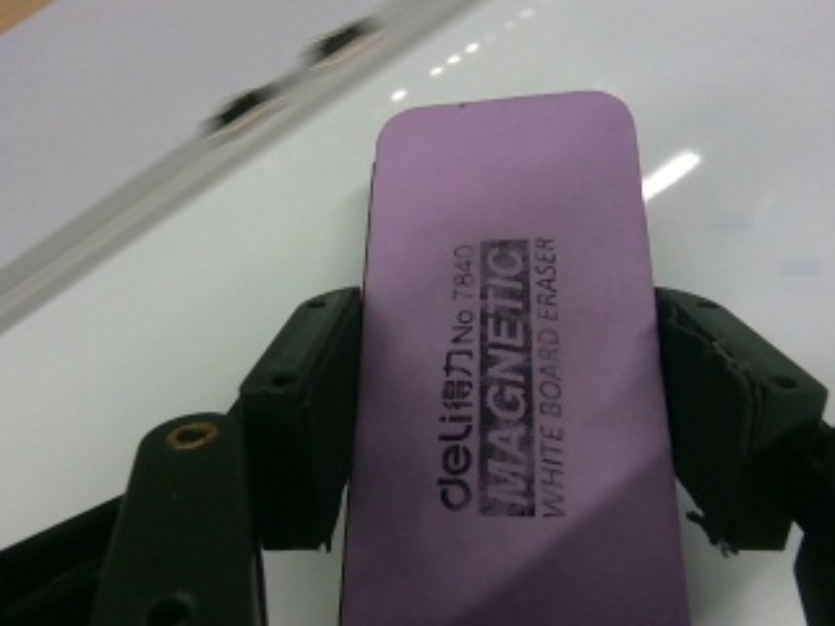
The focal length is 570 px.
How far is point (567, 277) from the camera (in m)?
0.09
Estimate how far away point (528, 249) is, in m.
0.09
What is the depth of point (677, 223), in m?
0.13
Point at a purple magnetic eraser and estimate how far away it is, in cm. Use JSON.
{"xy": [515, 515], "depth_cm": 7.6}
